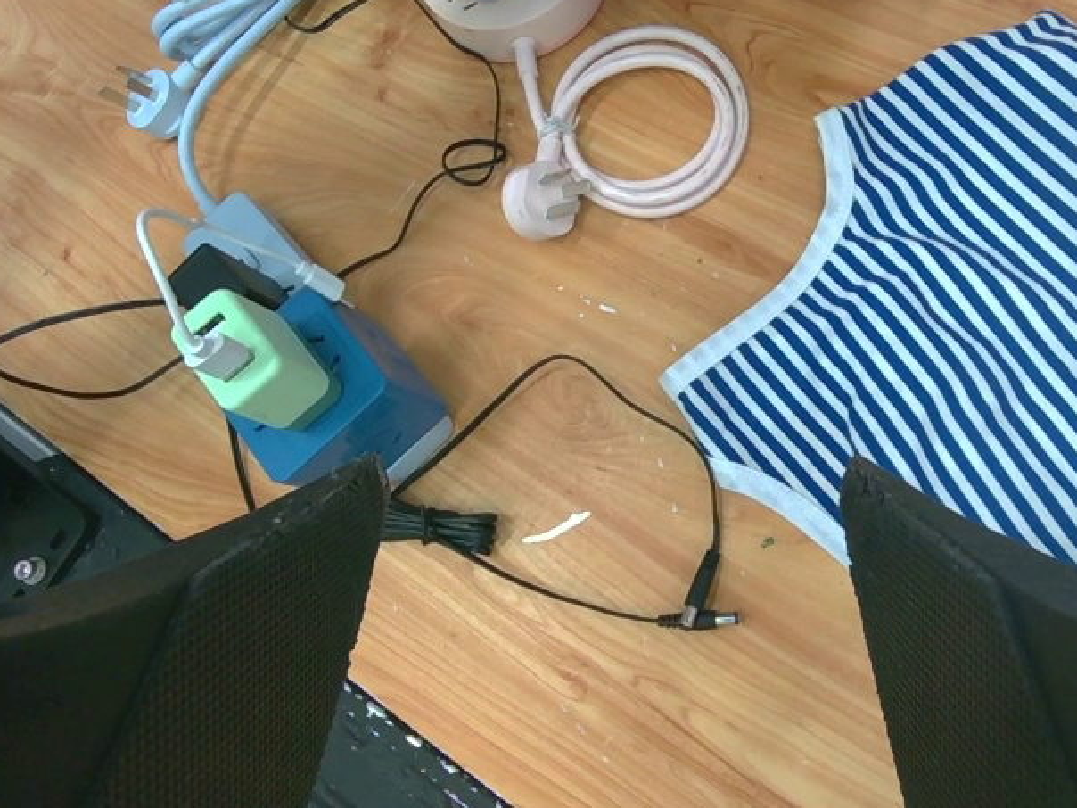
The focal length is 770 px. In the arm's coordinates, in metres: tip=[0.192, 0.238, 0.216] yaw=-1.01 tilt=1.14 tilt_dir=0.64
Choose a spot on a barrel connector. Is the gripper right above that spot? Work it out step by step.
Barrel connector: pixel (707, 616)
Spot straight below the gripper: (711, 538)
Offset right in the image: about -0.002 m
Offset up in the image: about -0.033 m
Image right, in the arm's axes = (cos(yaw), sin(yaw)) = (cos(-1.01), sin(-1.01)) = (0.532, -0.847)
Image up, in the arm's axes = (-sin(yaw), cos(yaw)) = (0.847, 0.532)
Move = offset right * image right + offset up * image up = -0.002 * (0.532, -0.847) + (-0.033) * (0.847, 0.532) = (-0.029, -0.016) m
New position = tip + move = (0.192, 0.238) + (-0.029, -0.016) = (0.163, 0.222) m
Length of the move = sqrt((-0.029)^2 + (-0.016)^2) = 0.033 m
Lined up (within 0.02 m)? 0.033 >= 0.02, so no
